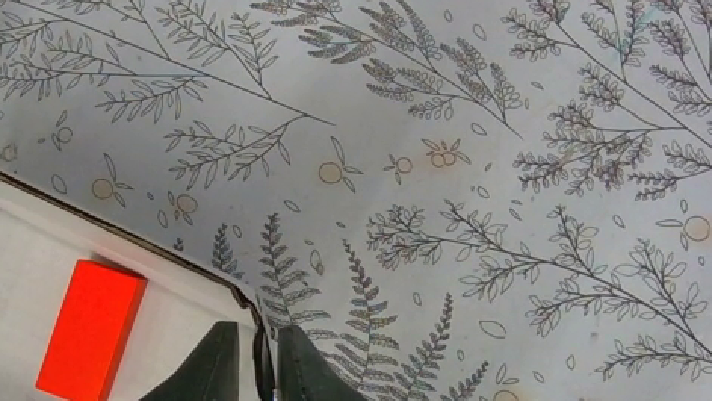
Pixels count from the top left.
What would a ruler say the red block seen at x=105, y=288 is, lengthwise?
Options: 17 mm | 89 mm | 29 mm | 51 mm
51 mm
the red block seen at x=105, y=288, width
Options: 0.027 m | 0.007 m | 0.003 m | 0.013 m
0.027 m
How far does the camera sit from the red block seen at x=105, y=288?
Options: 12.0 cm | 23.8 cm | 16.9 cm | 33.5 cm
23.8 cm
